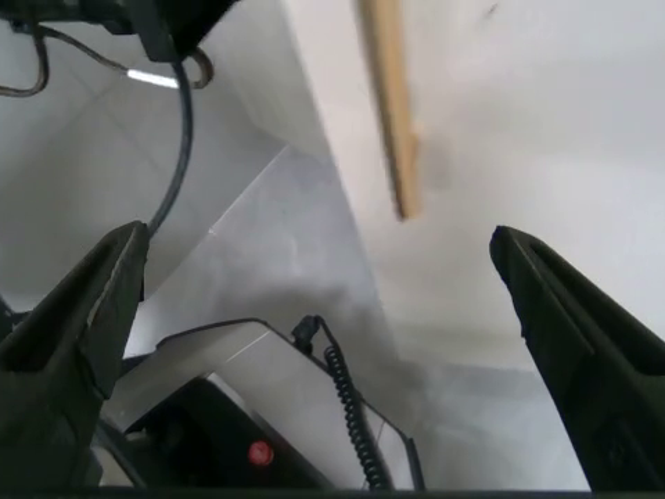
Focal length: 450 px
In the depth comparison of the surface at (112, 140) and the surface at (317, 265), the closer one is the surface at (112, 140).
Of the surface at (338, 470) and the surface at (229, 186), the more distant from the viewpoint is the surface at (229, 186).
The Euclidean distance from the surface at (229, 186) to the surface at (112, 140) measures 0.282 m.
